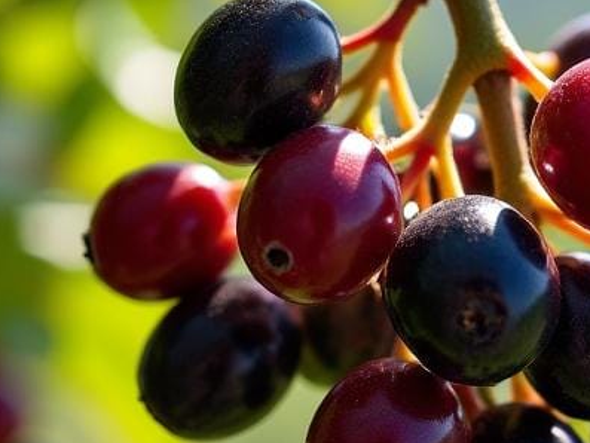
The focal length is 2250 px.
the unripe red berry at 320,216 z-depth (inches) ... 5
distance from camera to the surface at 61,244 (inches) ... 12
the surface at 17,293 observed depth (inches) ... 12
the surface at 0,216 depth beyond the surface at 335,191 (inches) ... 6
the unripe red berry at 320,216 to the surface at 61,244 straight line (inches) ... 7
